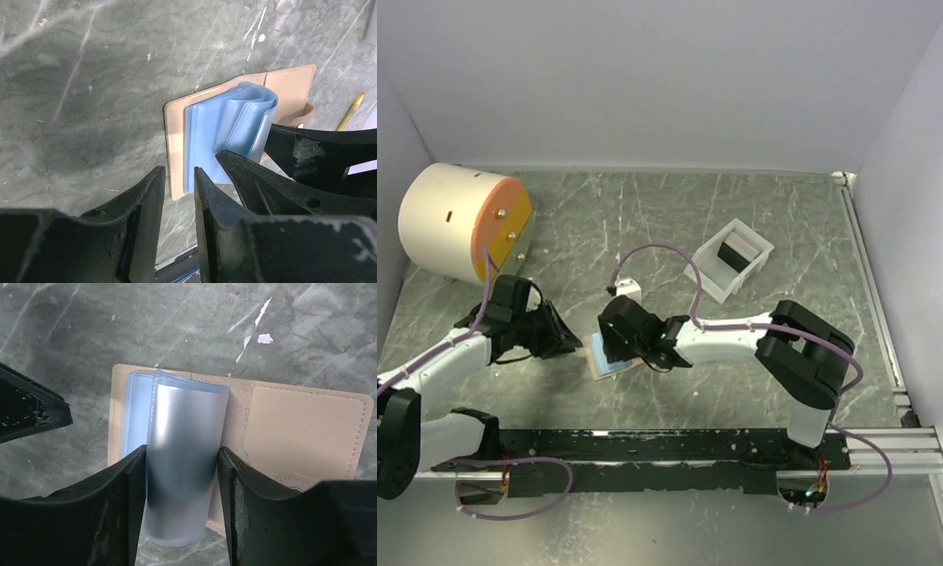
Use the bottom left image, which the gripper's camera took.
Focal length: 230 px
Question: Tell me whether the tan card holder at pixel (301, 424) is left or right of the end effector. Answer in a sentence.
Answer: To grasp the tan card holder at pixel (301, 424), the jaws have to slide right.

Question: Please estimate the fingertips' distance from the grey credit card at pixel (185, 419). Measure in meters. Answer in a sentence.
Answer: The grey credit card at pixel (185, 419) lies roughly 0.039 m from the fingertips.

